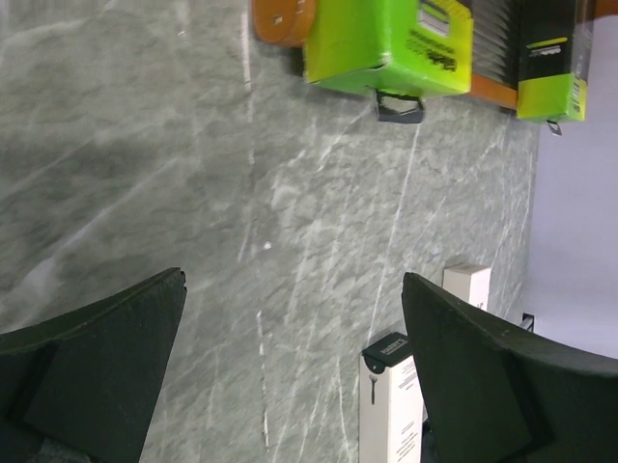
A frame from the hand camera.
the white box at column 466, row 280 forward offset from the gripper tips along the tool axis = 5.6 inches
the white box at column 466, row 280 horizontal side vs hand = right
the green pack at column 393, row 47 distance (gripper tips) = 4.7 inches
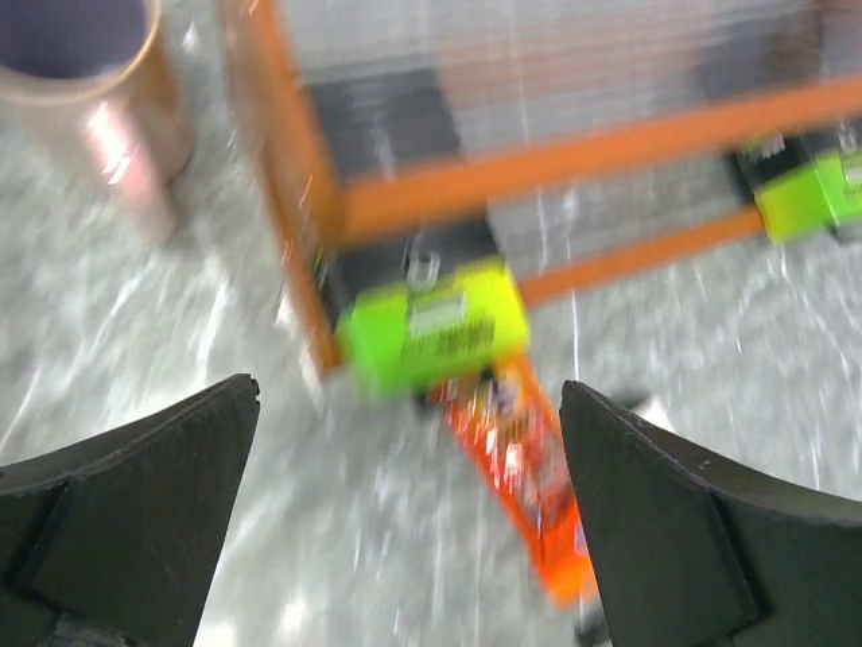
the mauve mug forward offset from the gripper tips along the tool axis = 8.3 inches
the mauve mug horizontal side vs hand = left
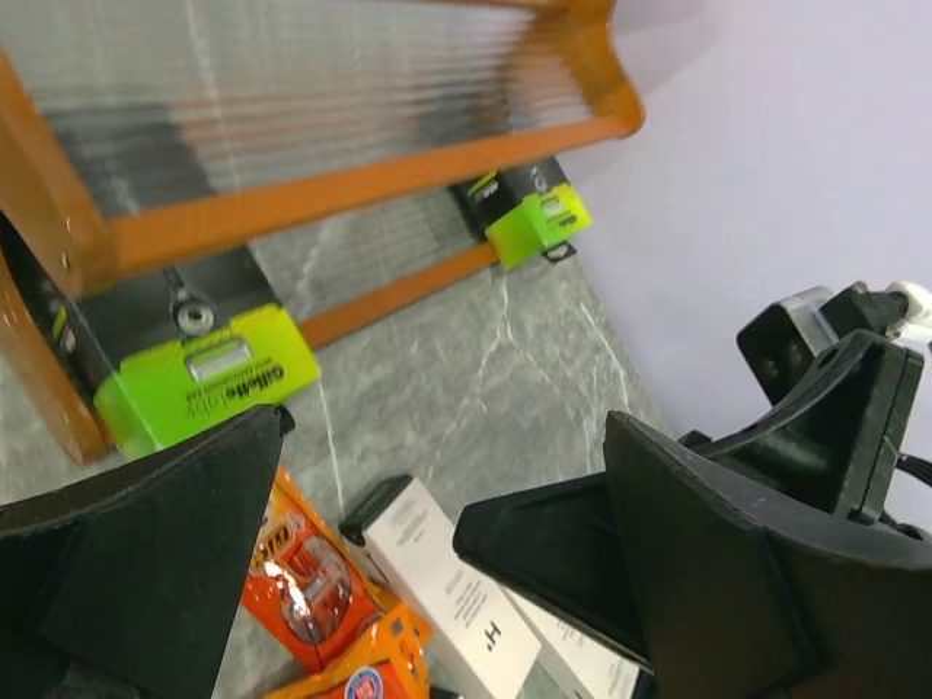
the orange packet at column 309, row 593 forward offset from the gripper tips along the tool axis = 0.8 inches
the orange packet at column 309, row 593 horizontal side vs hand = left
